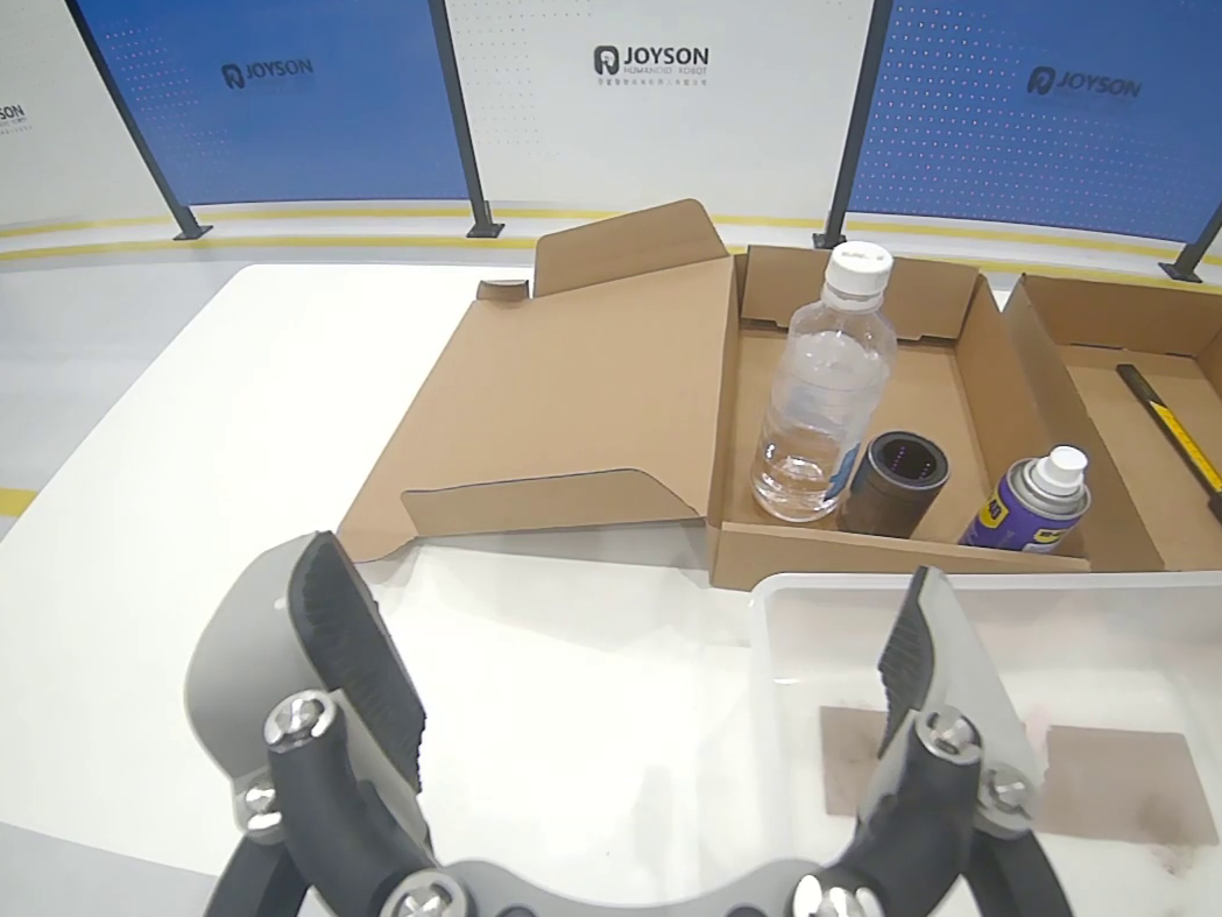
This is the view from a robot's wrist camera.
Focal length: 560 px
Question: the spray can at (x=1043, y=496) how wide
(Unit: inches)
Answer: 1.7in

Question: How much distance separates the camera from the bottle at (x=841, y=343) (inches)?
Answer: 11.4in

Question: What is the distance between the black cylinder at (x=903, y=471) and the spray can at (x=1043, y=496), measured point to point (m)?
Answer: 0.085m

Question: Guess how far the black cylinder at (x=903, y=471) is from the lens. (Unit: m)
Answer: 0.358m

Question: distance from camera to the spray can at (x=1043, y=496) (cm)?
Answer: 28.6cm

